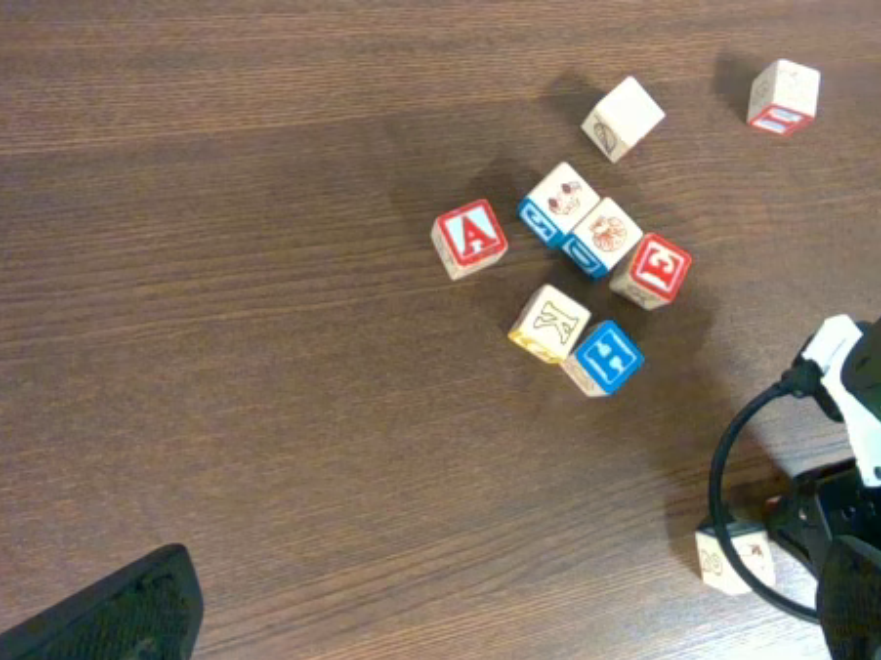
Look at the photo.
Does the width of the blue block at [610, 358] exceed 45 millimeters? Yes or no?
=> no
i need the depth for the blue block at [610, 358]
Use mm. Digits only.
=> 346
